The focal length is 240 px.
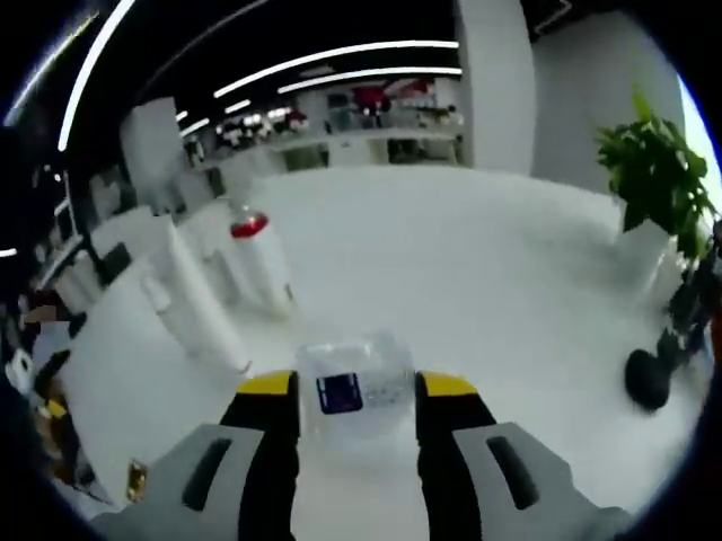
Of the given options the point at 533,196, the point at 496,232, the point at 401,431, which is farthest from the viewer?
the point at 533,196

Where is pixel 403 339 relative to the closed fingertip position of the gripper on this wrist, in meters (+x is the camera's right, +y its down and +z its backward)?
(0.036, 0.021, -0.119)

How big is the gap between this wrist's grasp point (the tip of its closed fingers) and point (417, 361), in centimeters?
11.3

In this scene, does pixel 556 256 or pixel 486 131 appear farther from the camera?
pixel 486 131

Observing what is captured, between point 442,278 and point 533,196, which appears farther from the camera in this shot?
point 533,196

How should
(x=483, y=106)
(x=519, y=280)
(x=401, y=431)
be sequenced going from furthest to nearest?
(x=483, y=106) > (x=519, y=280) > (x=401, y=431)

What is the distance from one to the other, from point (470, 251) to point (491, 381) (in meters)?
0.228

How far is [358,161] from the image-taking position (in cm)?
211.3

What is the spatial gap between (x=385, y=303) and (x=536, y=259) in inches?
10.81

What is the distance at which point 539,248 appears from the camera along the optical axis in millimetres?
347

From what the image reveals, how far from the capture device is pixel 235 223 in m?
0.223

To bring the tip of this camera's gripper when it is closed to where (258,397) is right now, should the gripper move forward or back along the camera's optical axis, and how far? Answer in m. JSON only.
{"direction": "back", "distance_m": 0.050}

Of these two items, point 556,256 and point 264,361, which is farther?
point 556,256

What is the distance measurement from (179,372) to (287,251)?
27.8 cm

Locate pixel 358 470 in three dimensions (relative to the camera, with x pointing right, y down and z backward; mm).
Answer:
(-1, 161, -141)

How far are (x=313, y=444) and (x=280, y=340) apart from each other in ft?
0.429

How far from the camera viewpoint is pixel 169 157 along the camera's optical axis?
2.912 metres

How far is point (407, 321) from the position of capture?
0.266 m

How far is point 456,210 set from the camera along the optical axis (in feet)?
1.615

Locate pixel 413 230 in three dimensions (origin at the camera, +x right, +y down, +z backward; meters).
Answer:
(0.101, -0.072, -0.433)

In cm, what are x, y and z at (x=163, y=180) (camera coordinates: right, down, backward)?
(-337.7, -152.2, -289.1)

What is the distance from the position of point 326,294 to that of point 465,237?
0.263m

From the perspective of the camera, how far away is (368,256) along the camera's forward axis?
1.251ft

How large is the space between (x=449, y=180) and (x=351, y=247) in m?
0.456

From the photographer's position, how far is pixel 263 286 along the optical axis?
0.263 meters

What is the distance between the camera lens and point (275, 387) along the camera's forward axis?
0.087 m

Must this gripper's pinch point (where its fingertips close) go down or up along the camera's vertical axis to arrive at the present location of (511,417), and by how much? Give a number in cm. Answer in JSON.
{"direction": "down", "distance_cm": 7.9}
